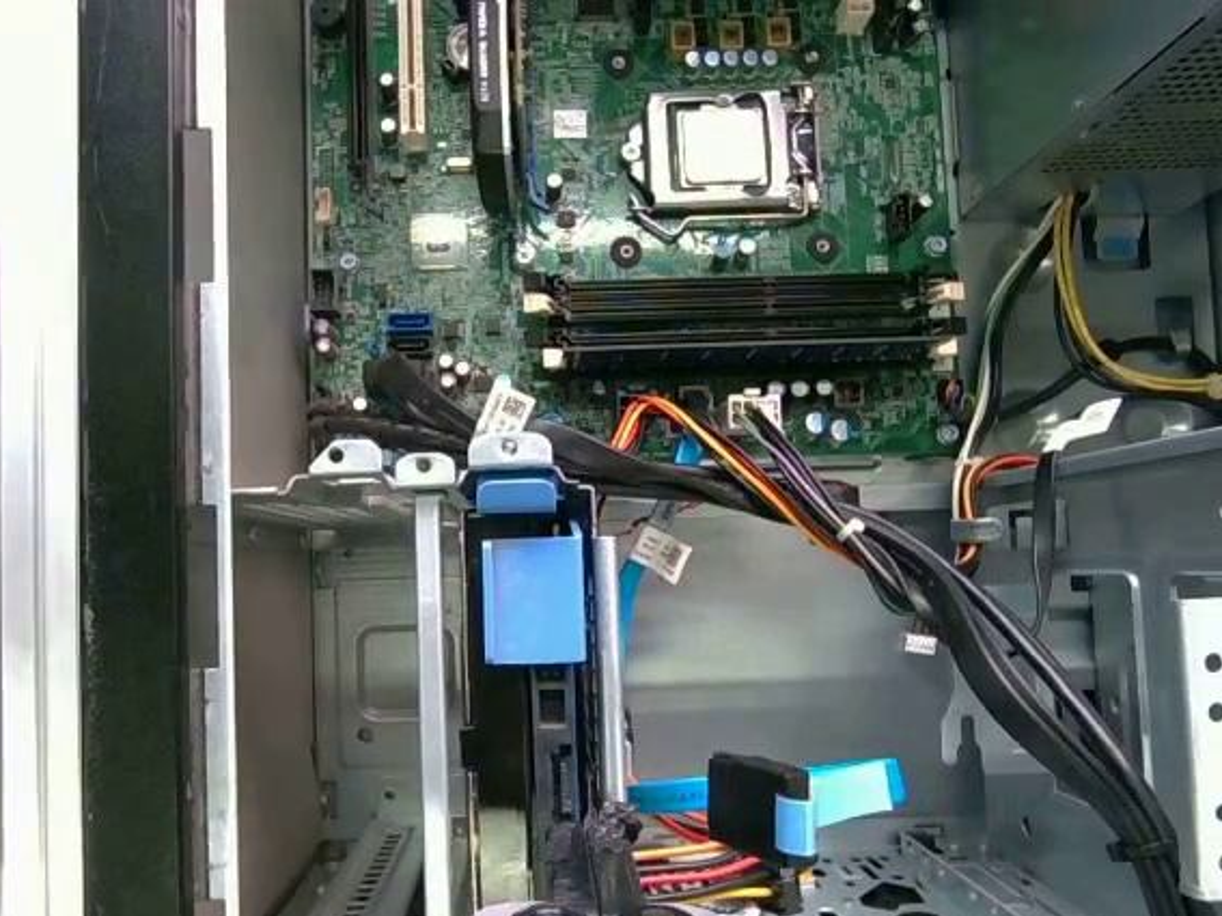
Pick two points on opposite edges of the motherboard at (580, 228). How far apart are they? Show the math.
Actual size ≈ 24.4 cm
Edges: (311, 228), (951, 228)
Size in the image = 951 - 311 = 640 px
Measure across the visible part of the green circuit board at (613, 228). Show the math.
Actual size ≈ 24.4 cm
Edges: (311, 228), (951, 228)
Size in the image = 951 - 311 = 640 px
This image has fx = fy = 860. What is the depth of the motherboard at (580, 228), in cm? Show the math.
Distance = focal length * actual size / size in the image = 860 * 24.4 / 640 = 32.8 cm
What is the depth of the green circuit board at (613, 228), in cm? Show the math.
Distance = focal length * actual size / size in the image = 860 * 24.4 / 640 = 32.8 cm
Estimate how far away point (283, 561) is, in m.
0.29
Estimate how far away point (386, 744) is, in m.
0.33
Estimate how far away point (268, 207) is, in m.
0.27
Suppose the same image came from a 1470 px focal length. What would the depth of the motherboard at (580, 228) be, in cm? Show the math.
Distance = focal length * actual size / size in the image = 1470 * 24.4 / 640 = 56.0 cm
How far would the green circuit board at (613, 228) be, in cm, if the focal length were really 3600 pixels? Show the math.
Distance = focal length * actual size / size in the image = 3600 * 24.4 / 640 = 137.2 cm
